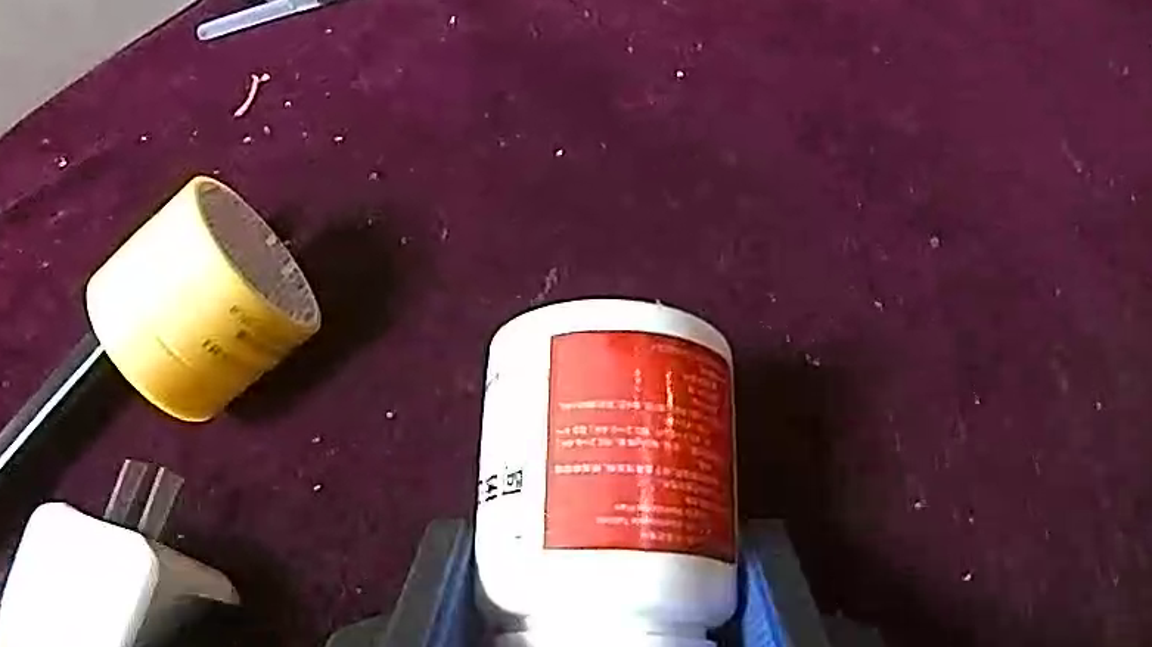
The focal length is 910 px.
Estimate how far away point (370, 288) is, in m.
0.185
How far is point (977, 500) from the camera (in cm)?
11.7
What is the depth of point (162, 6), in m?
0.292
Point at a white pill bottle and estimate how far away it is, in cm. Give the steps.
Position in the image: (608, 401)
Edges: (477, 527), (736, 527)
Size in the image = 736 - 477 = 259 px
Physical size ≈ 3.1 cm
Depth = focal length × physical size / size in the image = 910 × 3.1 / 259 = 10.9 cm
